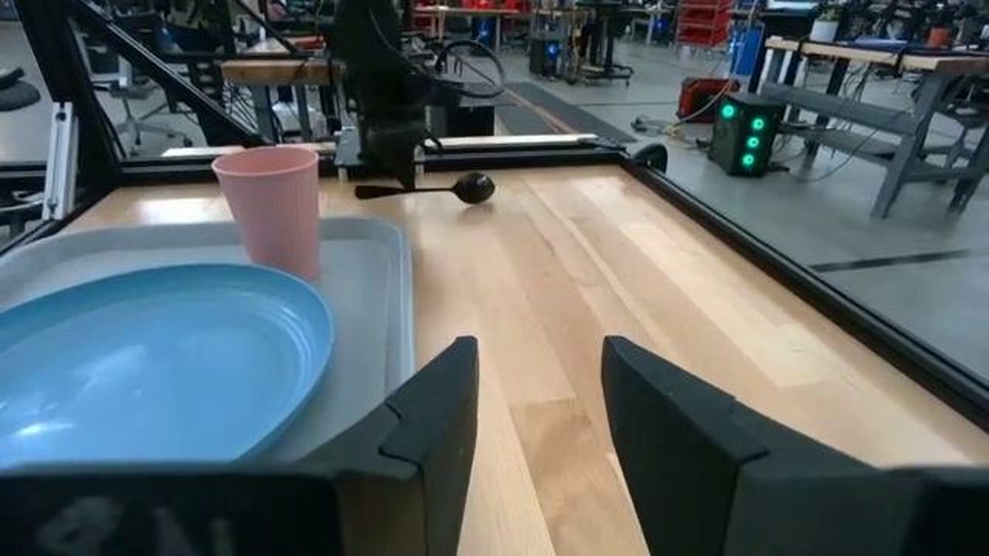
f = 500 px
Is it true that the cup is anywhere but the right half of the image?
yes
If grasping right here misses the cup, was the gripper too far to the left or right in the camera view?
right
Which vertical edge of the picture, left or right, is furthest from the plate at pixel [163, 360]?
right
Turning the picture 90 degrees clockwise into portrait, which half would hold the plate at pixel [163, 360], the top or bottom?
top
